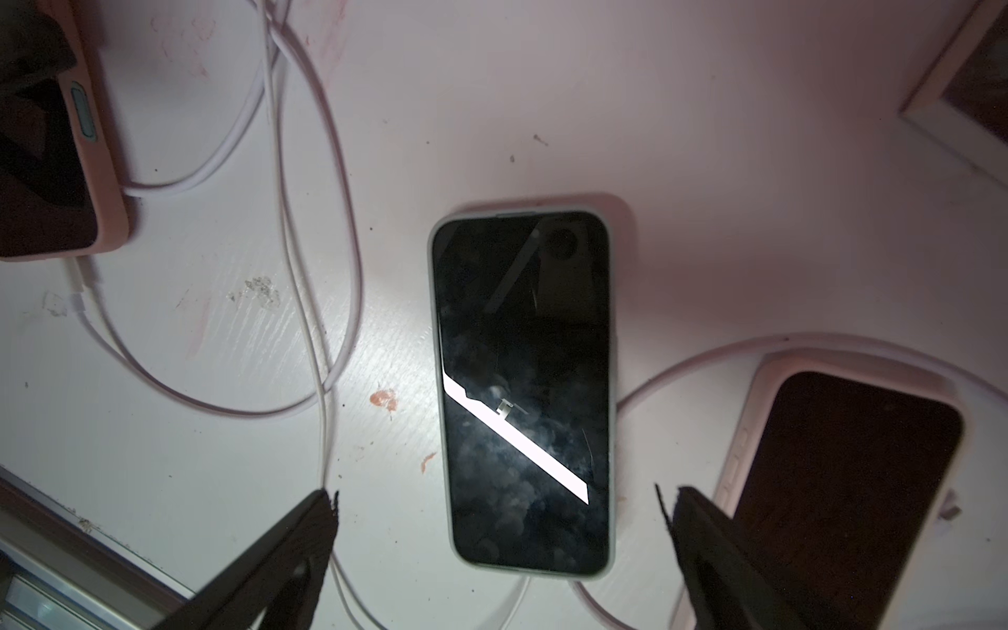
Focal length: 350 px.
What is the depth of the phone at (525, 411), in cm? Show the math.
Actual size ≈ 14.6 cm
Opposite edges: (518, 211), (531, 571)
Size in the image = √((531 - 518)² + (571 - 211)²) = 360 px
Depth = focal length × actual size / size in the image = 350 × 14.6 / 360 = 14.2 cm
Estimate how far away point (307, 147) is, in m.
0.149
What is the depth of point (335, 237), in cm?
15.5
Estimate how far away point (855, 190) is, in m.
0.134
